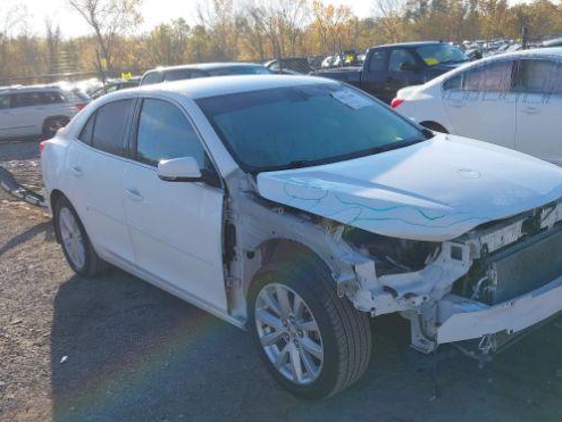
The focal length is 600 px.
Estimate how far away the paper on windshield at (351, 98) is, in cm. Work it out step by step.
Edge pixels: (334, 91), (367, 106)
True size ≈ 26.9 cm
Size in the image = √((367 − 334)² + (106 − 91)²) = 36 px
Distance = focal length × true size ÷ size in the image = 600 × 26.9 ÷ 36 = 448.3 cm
